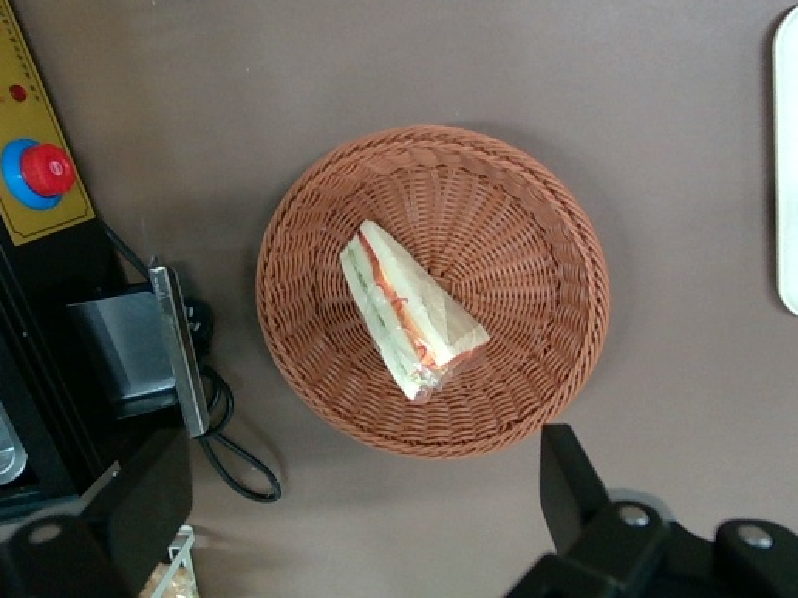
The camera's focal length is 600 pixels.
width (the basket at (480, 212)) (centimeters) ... 28.8
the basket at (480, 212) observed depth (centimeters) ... 51.1
